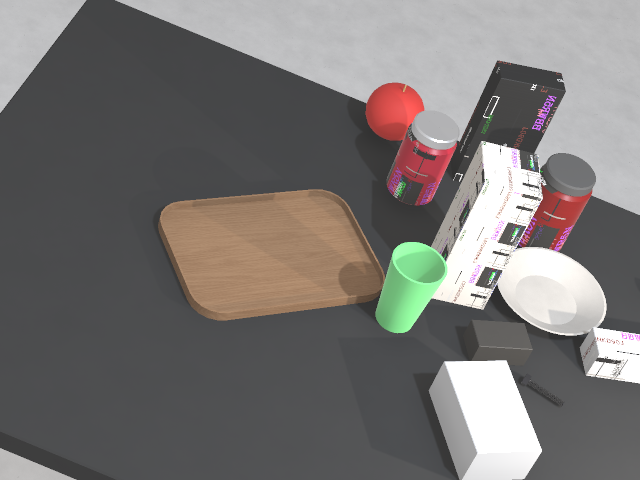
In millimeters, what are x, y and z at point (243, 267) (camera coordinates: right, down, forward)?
(-89, 32, 1680)

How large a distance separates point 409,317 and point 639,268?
1.266 feet

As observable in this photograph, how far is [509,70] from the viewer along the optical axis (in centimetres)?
179.2

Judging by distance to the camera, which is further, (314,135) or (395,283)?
(314,135)

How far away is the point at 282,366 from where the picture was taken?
1.596 metres

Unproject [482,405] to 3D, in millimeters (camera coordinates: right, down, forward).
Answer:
(175, 178, 1563)

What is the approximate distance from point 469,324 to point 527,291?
12.9 centimetres

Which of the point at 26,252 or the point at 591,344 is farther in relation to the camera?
the point at 591,344

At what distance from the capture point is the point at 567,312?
177.7 centimetres

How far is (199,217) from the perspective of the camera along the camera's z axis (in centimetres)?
171.7

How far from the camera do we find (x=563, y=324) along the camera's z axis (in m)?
1.759

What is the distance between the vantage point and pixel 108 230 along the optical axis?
166.6 cm

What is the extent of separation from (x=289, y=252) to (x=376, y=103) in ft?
0.895

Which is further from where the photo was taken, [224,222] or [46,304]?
[224,222]

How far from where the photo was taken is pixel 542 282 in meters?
1.802

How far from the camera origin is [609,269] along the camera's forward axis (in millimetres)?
1860

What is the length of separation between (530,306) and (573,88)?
180.7 centimetres

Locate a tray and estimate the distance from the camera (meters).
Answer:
(269, 253), 1.708 meters
